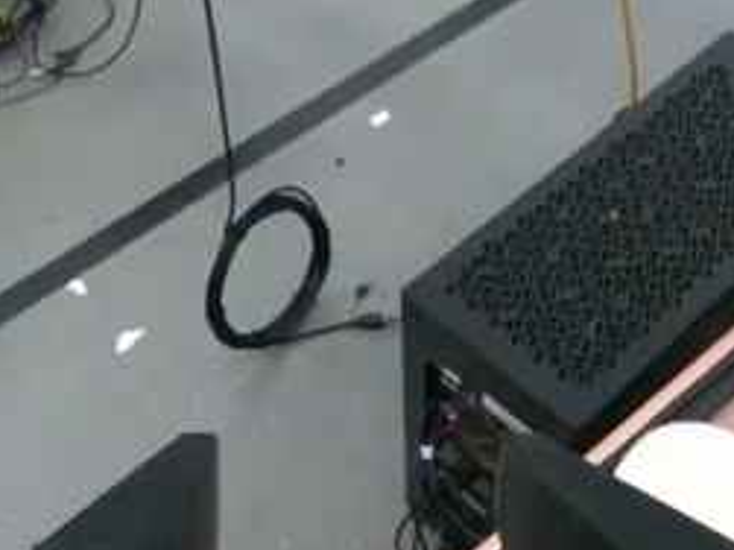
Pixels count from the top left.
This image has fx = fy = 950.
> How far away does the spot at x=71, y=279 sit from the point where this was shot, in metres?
1.81 metres
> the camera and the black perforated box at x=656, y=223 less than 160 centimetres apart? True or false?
true
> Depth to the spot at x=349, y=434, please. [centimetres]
158 centimetres
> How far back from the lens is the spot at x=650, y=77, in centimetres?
210 centimetres
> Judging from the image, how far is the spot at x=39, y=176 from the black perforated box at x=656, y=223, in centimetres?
139 centimetres
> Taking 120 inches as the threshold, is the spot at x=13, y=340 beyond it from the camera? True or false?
false
